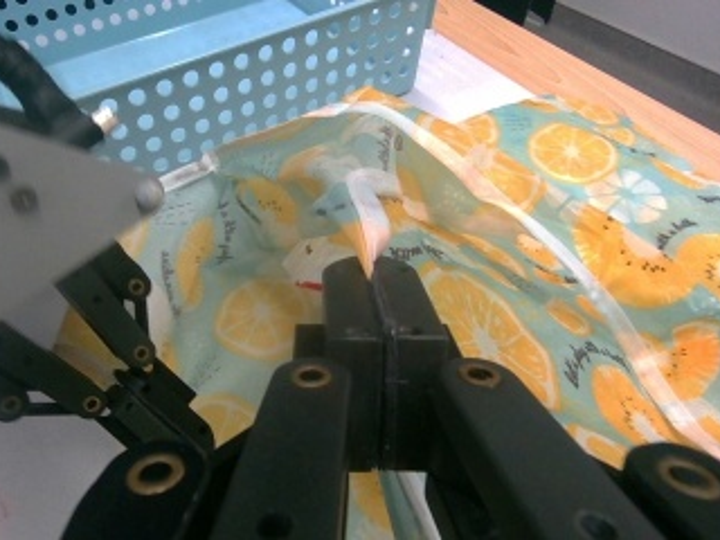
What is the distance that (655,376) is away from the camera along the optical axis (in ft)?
0.768

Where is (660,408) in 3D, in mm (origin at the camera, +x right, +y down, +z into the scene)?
(131, 61, 225)

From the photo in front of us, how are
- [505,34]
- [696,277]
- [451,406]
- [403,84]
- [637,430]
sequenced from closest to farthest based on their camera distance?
[451,406] → [637,430] → [696,277] → [403,84] → [505,34]

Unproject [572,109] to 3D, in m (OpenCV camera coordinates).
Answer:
(0.147, -0.112, 0.352)

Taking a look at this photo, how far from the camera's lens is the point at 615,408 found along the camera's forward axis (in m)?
0.219

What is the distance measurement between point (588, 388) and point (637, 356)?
0.035m

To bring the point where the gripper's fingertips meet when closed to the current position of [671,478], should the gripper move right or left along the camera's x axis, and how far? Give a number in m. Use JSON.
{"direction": "right", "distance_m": 0.034}

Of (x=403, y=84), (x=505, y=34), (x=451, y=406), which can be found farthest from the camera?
(x=505, y=34)

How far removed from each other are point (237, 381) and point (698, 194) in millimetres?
276

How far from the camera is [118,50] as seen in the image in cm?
39.5

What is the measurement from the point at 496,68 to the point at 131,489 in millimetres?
437

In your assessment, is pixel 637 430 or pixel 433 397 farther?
pixel 637 430

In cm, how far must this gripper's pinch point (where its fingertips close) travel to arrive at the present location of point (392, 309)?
2.6

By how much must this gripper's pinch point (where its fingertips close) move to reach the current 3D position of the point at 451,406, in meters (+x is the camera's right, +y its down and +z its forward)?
(0.012, 0.012, -0.046)

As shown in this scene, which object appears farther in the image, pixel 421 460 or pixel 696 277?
pixel 696 277

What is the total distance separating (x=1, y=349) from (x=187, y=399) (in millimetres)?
63

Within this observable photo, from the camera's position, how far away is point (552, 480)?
0.052 metres

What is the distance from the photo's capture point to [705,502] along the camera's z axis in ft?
0.174

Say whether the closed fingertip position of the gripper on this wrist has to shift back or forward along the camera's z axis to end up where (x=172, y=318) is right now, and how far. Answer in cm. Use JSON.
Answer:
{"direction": "forward", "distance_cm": 11.1}

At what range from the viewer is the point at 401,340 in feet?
0.258

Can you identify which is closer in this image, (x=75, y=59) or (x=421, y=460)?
(x=421, y=460)

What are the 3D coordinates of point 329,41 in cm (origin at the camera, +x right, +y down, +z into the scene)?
(-1.9, -13.8, 29.3)

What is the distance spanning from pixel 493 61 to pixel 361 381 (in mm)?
413

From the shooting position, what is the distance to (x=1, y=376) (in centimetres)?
13.6

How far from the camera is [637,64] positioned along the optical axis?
153.4 centimetres

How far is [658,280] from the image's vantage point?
257 millimetres

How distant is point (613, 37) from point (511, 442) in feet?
6.016
